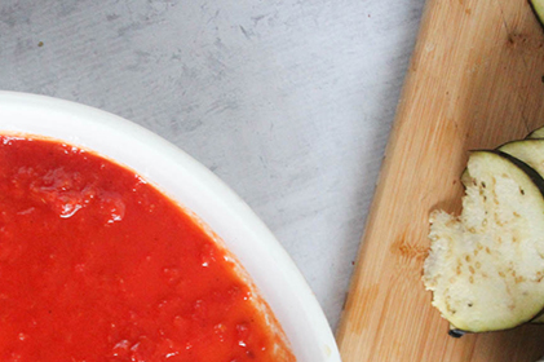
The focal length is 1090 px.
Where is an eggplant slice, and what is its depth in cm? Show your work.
Pixel: (498, 247)
Edge pixels: (478, 331), (517, 159)
Span in pixels = √((517 − 478)² + (331 − 159)²) = 176 px
Real span ≈ 7.7 cm
Distance = focal length × real span / span in pixels = 1090 × 7.7 / 176 = 47.7 cm
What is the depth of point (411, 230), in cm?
49.4
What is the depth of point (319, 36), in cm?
51.3
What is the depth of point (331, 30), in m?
0.514
